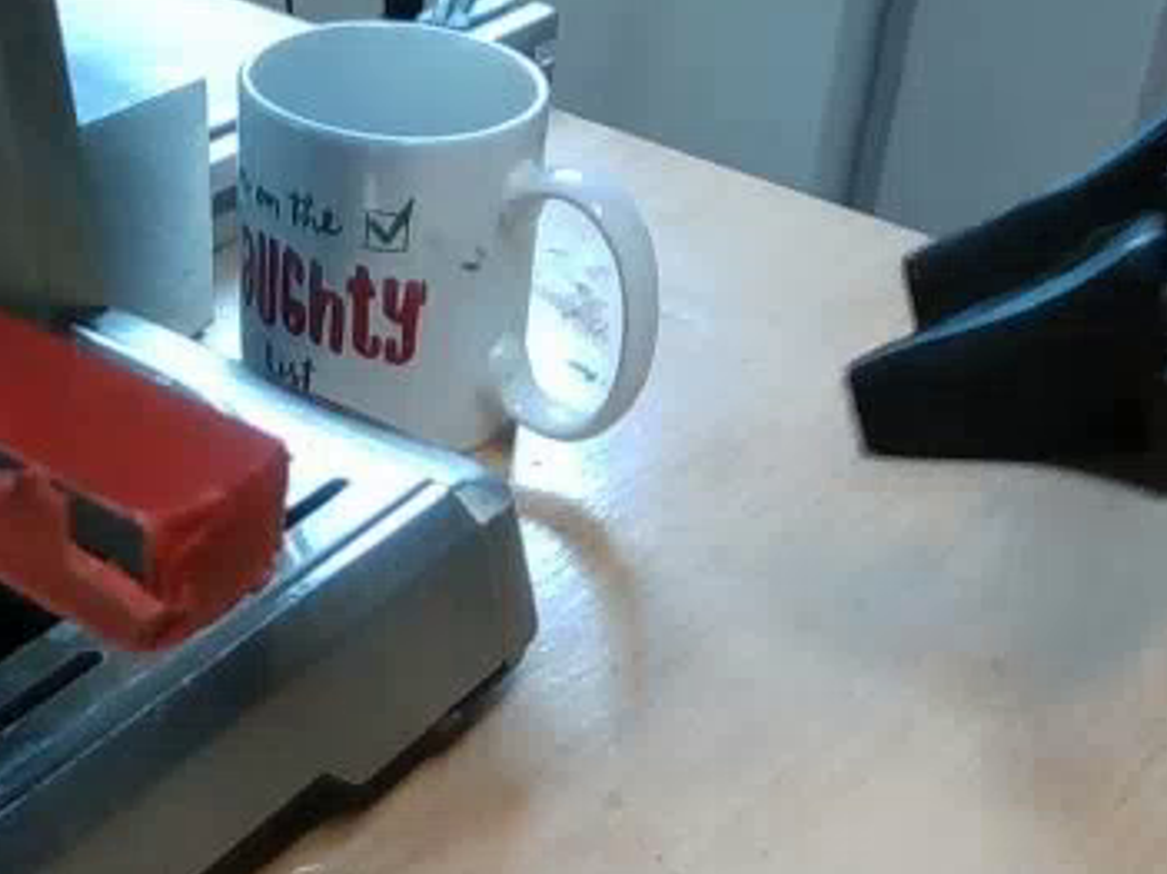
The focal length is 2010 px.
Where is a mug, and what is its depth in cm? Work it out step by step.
Position in the image: (393, 184)
Endpoints: (241, 235), (646, 235)
Span in the image = 646 - 241 = 405 px
True span: about 10.6 cm
Depth = focal length * true span / span in the image = 2010 * 10.6 / 405 = 52.6 cm
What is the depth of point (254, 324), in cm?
54.5
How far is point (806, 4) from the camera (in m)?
1.189
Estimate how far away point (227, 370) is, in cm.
48.0
